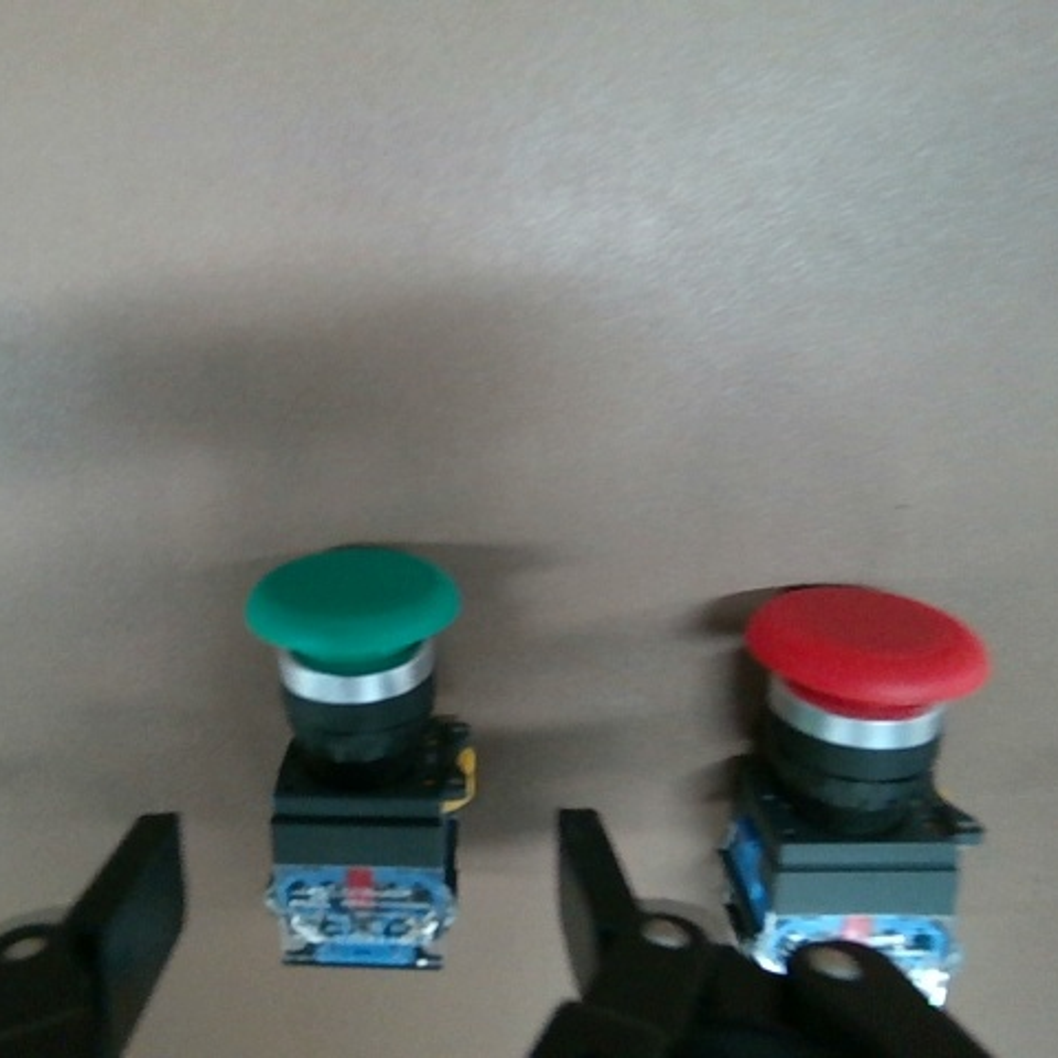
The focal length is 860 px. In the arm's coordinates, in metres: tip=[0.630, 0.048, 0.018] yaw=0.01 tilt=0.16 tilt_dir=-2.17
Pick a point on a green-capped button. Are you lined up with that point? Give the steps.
Green-capped button: pixel (353, 739)
Where the gripper would land: (367, 842)
Error right in the image ≈ -0.001 m
Error up in the image ≈ 0.024 m
Image right, in the arm's axes = (cos(yaw), sin(yaw)) = (cos(0.01), sin(0.01)) = (1.000, 0.010)
Image up, in the arm's axes = (-sin(yaw), cos(yaw)) = (-0.010, 1.000)
Move = error right * image right + error up * image up = -0.001 * (1.000, 0.010) + 0.024 * (-0.010, 1.000) = (-0.001, 0.024) m
Goal = tip + move = (0.630, 0.048) + (-0.001, 0.024) = (0.629, 0.072) m
Length of the move = sqrt((-0.001)^2 + 0.024^2) = 0.024 m
Lined up (within 0.02 m)? 0.024 >= 0.02, so no
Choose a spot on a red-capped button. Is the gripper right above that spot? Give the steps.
Red-capped button: pixel (860, 728)
Where the gripper would land: (367, 842)
Error right in the image ≈ 0.086 m
Error up in the image ≈ 0.029 m
Image right, in the arm's axes = (cos(yaw), sin(yaw)) = (cos(0.01), sin(0.01)) = (1.000, 0.010)
Image up, in the arm's axes = (-sin(yaw), cos(yaw)) = (-0.010, 1.000)
Move = error right * image right + error up * image up = 0.086 * (1.000, 0.010) + 0.029 * (-0.010, 1.000) = (0.086, 0.030) m
Goal = tip + move = (0.630, 0.048) + (0.086, 0.030) = (0.716, 0.078) m
Length of the move = sqrt(0.086^2 + 0.030^2) = 0.091 m
Lined up (within 0.02 m)? 0.091 >= 0.02, so no
